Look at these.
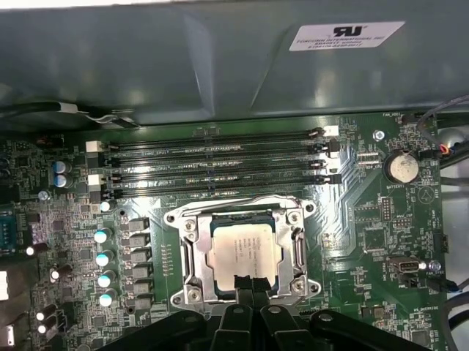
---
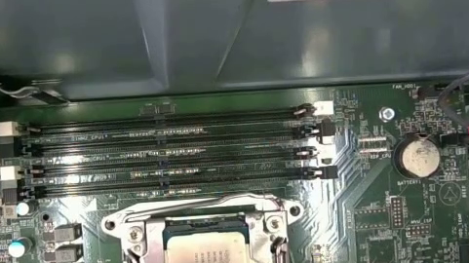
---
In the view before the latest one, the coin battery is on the right.
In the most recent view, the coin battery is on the right.
